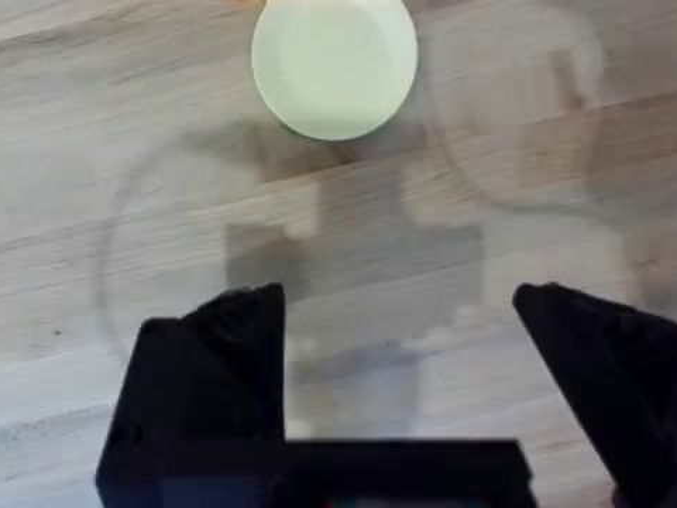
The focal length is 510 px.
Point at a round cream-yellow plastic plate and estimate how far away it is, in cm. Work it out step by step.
Position in the image: (333, 58)
Edges: (254, 70), (415, 70)
Apparent size = 415 - 254 = 161 px
Physical size ≈ 11.2 cm
Depth = focal length * physical size / apparent size = 510 * 11.2 / 161 = 35.5 cm
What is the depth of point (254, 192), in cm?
37.6
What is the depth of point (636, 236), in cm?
38.1
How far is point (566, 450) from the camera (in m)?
0.405
